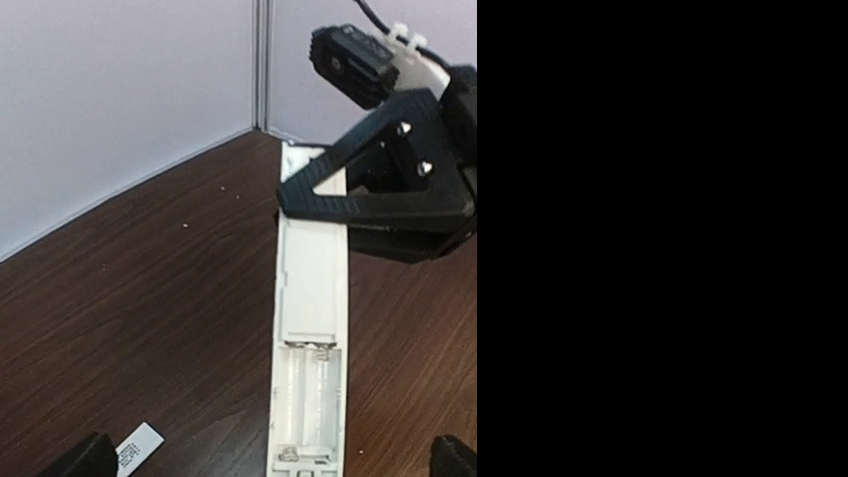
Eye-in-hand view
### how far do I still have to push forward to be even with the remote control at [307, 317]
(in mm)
~65 millimetres

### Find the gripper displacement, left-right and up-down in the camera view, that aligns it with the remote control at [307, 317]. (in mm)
13 millimetres to the right / 4 millimetres up

